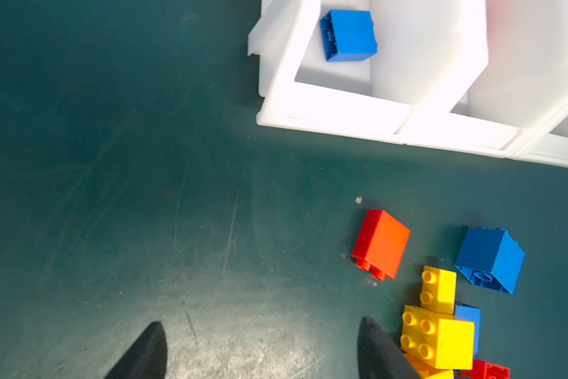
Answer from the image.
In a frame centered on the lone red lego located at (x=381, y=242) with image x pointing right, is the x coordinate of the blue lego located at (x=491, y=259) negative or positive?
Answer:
Positive.
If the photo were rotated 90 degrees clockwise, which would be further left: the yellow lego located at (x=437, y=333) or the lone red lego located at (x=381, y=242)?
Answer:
The yellow lego.
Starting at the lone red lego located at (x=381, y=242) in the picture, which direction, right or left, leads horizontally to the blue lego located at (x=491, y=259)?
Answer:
Right.
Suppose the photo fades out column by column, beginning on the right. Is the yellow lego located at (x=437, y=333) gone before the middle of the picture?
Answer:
Yes.
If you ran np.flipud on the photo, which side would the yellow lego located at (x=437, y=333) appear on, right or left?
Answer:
Right.
